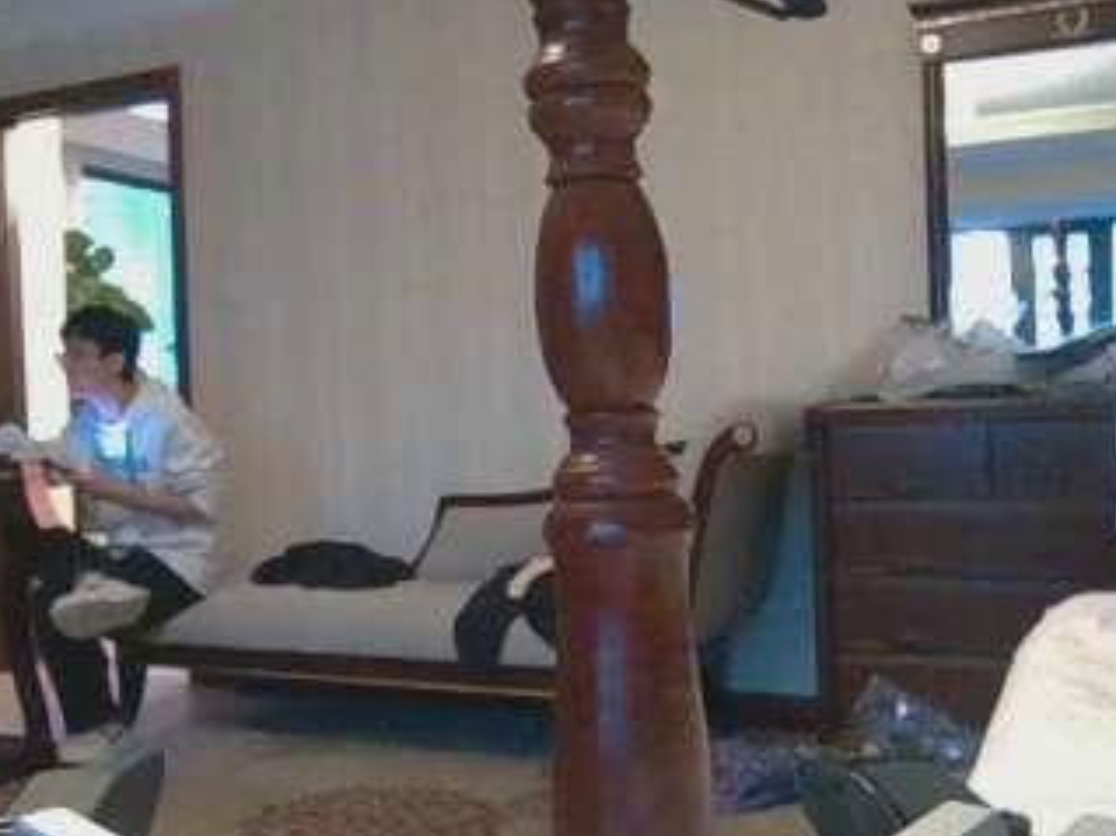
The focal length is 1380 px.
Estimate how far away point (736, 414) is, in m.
3.163
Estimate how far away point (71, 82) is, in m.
4.899
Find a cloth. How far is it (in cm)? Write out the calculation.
Position in the image: (337, 564)
Endpoints: (260, 564), (407, 564)
Apparent size = 407 - 260 = 147 px
True size ≈ 46.2 cm
Depth = focal length · true size / apparent size = 1380 · 46.2 / 147 = 433.7 cm
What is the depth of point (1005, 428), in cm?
306.2
